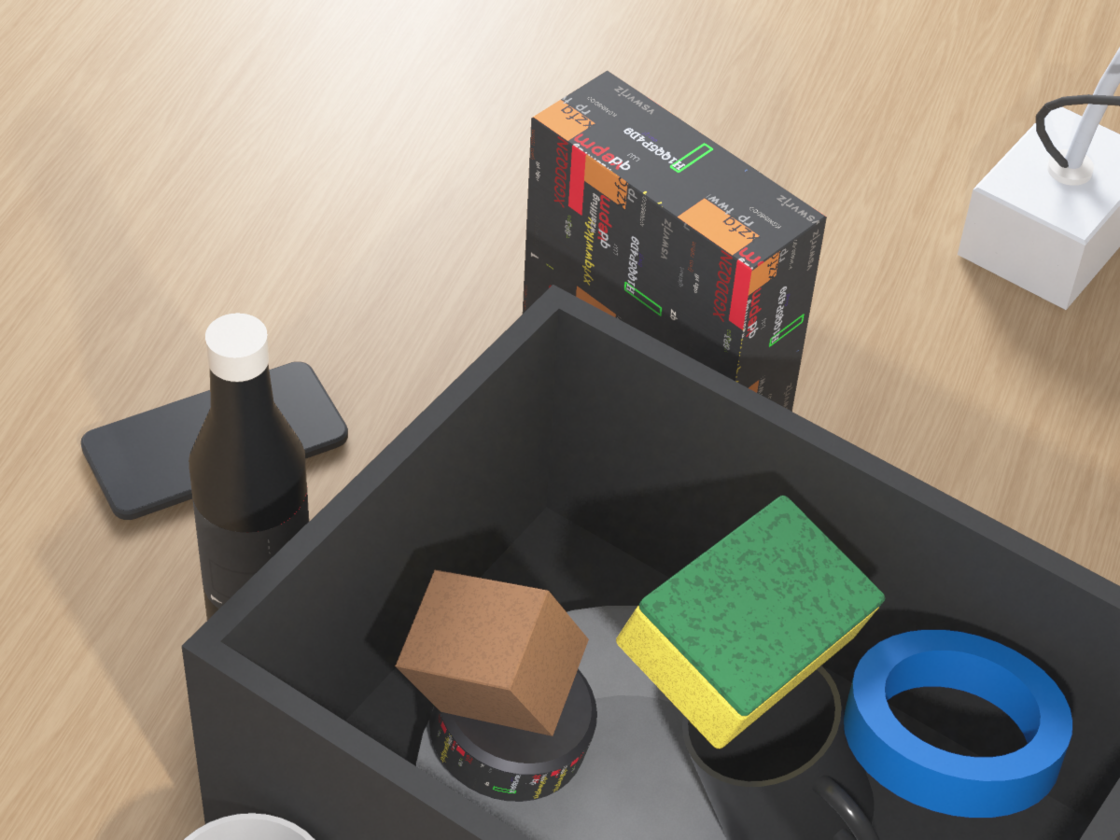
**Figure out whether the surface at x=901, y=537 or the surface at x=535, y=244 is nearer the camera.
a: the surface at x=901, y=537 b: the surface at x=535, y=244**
a

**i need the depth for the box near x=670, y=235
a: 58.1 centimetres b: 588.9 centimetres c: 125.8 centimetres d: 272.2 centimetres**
c

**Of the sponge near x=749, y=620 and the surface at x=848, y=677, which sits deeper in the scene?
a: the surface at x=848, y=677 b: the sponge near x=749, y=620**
a

